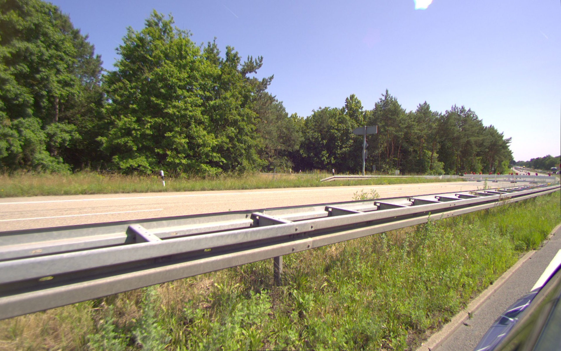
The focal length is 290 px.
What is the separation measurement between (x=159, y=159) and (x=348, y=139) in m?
43.2

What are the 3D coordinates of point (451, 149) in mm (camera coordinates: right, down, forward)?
(40720, -4996, 67636)

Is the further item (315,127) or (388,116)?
(315,127)

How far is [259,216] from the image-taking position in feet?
22.3

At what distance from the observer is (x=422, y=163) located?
195 ft

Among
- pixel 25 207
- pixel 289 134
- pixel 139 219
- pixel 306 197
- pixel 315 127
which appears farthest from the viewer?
pixel 315 127

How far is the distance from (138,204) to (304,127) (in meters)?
56.7

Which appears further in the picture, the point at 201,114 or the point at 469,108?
the point at 469,108

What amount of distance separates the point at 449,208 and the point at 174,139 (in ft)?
53.8

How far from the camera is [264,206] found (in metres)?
8.66

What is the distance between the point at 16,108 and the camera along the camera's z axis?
1674 cm

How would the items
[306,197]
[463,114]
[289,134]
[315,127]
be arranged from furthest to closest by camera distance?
[463,114], [315,127], [289,134], [306,197]

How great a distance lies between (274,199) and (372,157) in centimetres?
5485

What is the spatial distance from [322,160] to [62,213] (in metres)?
59.7

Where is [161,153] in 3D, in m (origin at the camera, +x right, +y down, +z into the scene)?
(-8.57, -1.31, 21.57)

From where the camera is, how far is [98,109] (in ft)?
72.3

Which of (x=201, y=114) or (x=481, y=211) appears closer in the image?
(x=481, y=211)

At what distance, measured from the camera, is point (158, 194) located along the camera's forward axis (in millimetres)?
11992

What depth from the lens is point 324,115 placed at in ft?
192

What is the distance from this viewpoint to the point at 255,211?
24.5 ft

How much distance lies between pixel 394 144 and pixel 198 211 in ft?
189

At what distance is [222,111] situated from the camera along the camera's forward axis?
20.4 meters

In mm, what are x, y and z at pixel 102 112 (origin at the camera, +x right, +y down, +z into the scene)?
(-11350, -3742, 18954)
